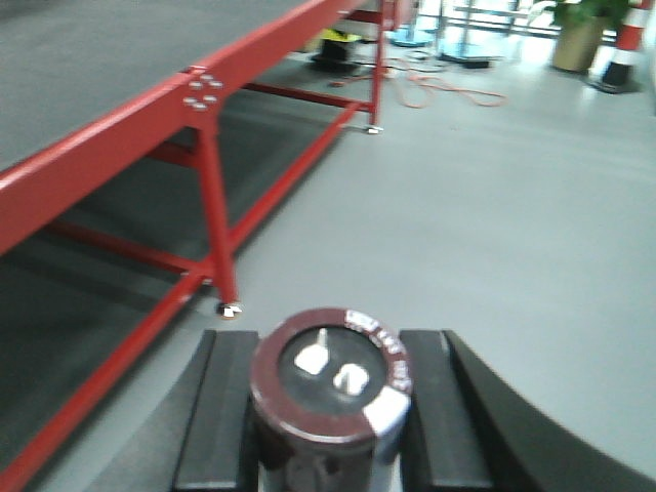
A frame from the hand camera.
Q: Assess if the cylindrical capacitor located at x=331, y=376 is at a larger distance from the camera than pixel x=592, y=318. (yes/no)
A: No
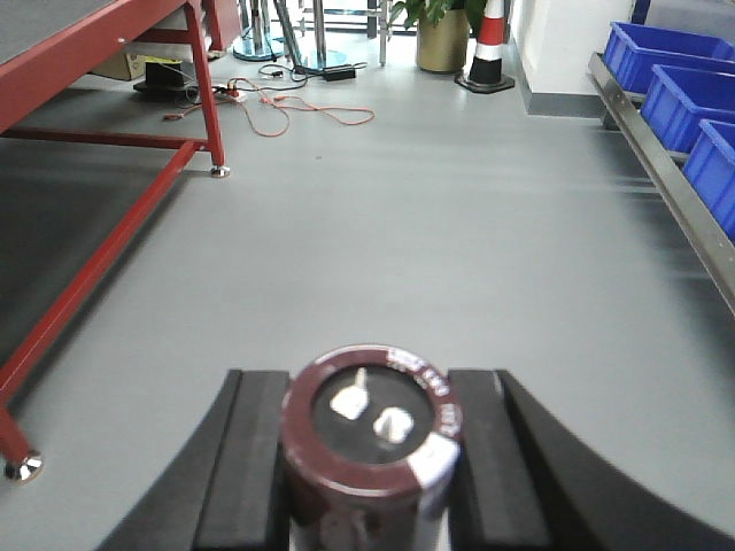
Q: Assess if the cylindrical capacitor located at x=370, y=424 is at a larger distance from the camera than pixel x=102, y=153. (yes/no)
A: No
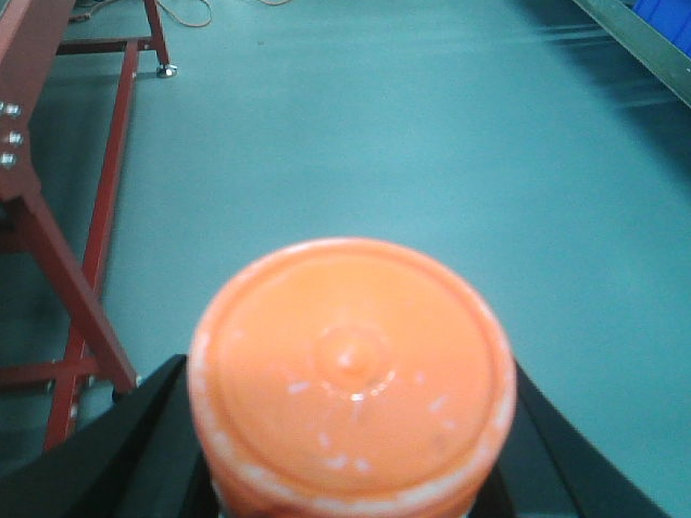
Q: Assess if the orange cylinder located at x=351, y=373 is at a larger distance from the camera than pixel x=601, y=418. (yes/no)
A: No
